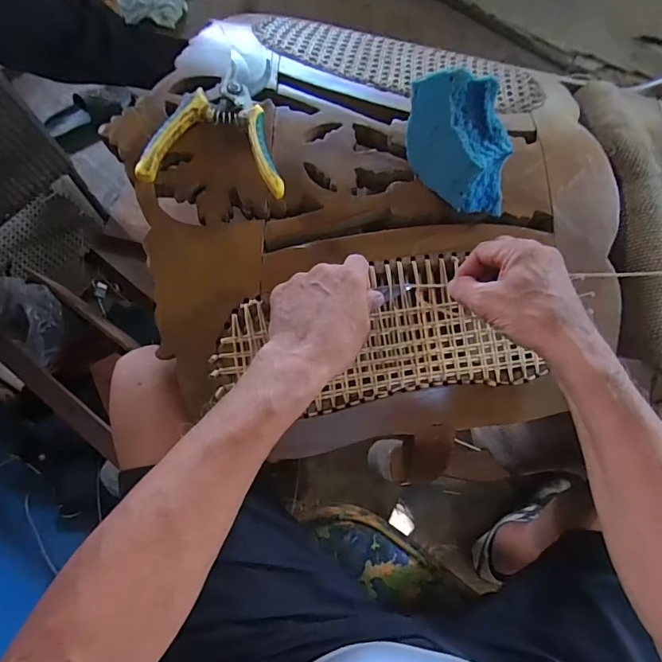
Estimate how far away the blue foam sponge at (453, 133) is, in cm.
44.6
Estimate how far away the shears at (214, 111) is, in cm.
45.5
